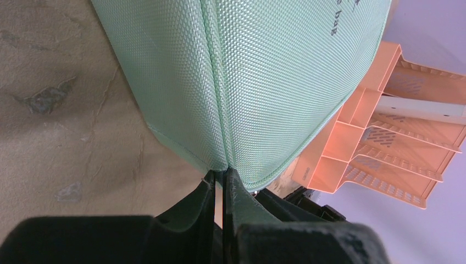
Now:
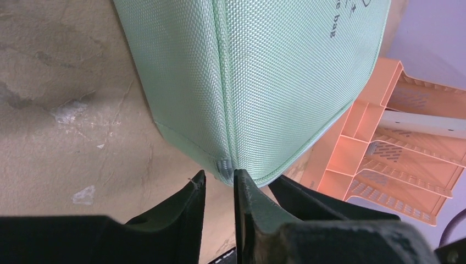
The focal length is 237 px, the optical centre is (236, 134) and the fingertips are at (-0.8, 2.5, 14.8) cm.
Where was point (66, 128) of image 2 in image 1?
[43, 120]
